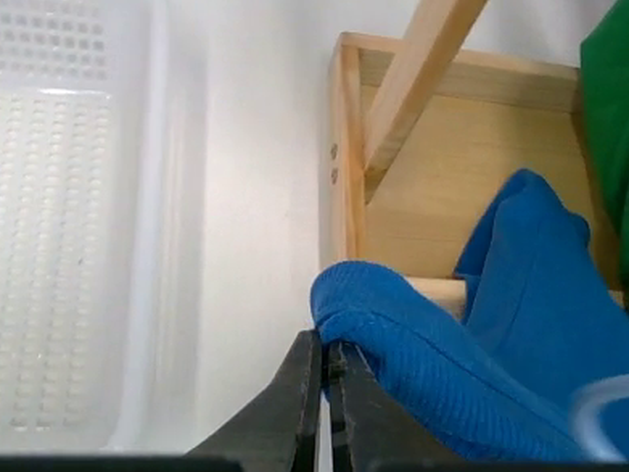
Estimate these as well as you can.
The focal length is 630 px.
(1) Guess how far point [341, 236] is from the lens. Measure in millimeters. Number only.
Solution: 465
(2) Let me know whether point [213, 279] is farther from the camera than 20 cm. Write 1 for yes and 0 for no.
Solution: 1
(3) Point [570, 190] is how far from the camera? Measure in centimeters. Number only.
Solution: 57.6
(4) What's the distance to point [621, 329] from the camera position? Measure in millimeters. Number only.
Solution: 426
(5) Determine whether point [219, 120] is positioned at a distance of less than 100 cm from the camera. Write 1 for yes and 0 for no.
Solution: 1
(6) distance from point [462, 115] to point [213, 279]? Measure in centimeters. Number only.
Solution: 28.3
